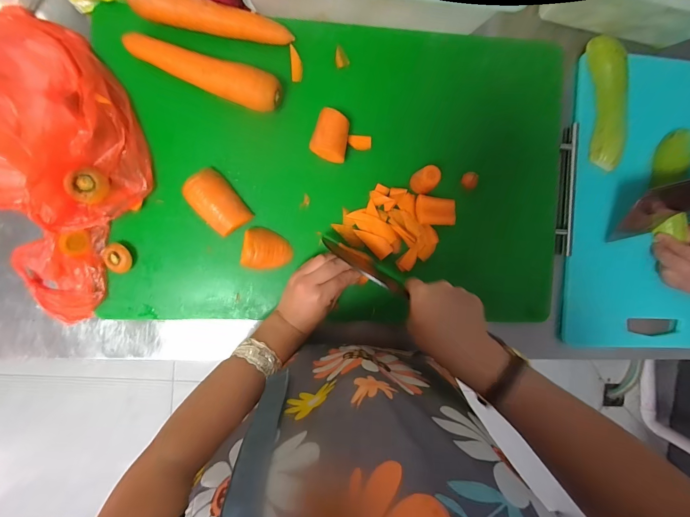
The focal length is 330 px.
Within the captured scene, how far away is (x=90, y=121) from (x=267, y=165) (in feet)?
0.677

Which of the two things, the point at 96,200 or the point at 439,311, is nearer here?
the point at 439,311

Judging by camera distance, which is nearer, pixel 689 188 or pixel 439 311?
pixel 439 311

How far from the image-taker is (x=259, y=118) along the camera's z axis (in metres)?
0.449

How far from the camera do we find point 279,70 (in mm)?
446

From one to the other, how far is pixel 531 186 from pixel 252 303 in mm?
431

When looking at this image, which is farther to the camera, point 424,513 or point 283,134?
point 283,134

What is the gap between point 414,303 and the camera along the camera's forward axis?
0.359 m

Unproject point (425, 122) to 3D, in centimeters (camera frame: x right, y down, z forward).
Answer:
(11.9, -20.0, 49.1)

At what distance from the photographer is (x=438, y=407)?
0.933 ft

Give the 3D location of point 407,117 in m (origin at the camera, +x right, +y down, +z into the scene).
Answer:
(0.091, -0.207, 0.486)

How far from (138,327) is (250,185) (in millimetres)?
248

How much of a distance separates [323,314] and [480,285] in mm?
260

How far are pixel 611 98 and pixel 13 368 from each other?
5.738 ft

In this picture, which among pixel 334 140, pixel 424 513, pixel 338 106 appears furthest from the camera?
pixel 338 106

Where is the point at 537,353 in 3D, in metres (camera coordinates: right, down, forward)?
(0.315, 0.155, 0.546)

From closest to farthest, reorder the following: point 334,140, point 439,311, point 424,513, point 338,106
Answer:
point 424,513
point 439,311
point 334,140
point 338,106

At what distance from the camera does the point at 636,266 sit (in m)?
0.499

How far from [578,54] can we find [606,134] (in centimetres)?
12.6

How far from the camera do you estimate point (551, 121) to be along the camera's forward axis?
467mm

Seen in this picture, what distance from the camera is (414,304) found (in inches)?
14.14

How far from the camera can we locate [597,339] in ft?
1.683

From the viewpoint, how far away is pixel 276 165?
456 mm
